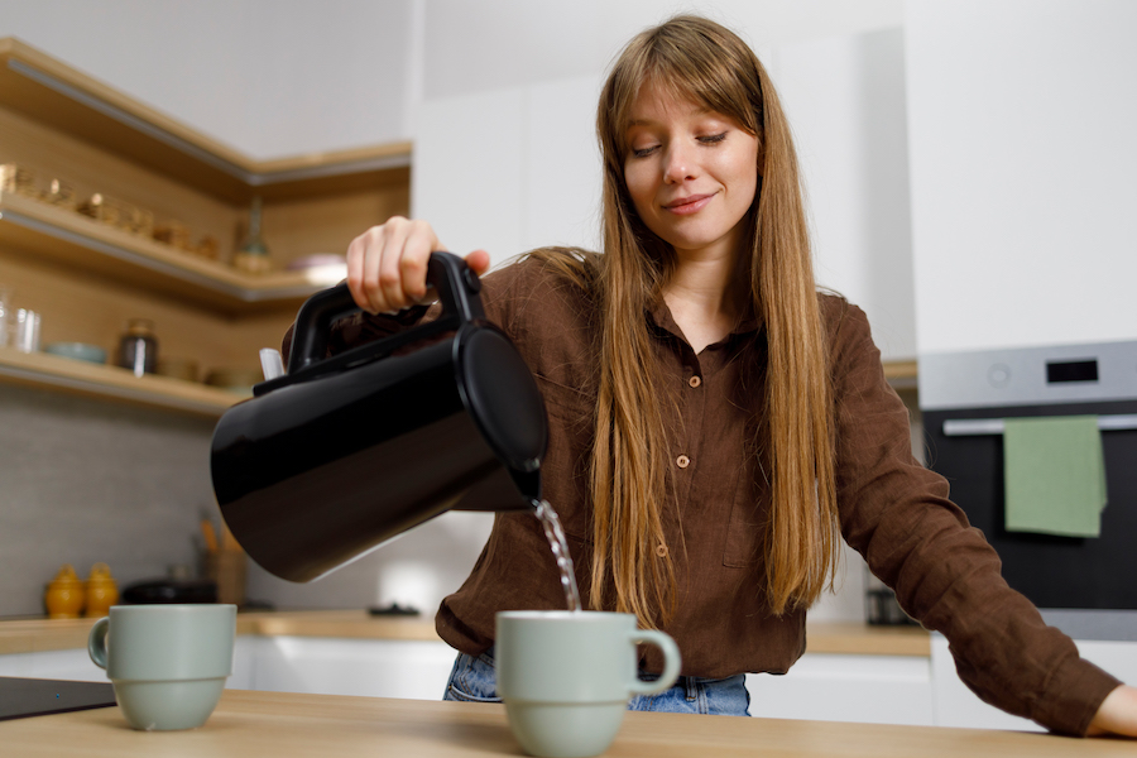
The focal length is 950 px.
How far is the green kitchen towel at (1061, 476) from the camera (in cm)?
181.1
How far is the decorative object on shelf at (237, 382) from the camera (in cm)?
265.6
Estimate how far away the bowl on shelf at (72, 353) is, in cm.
221.1
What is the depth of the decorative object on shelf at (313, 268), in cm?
266.2
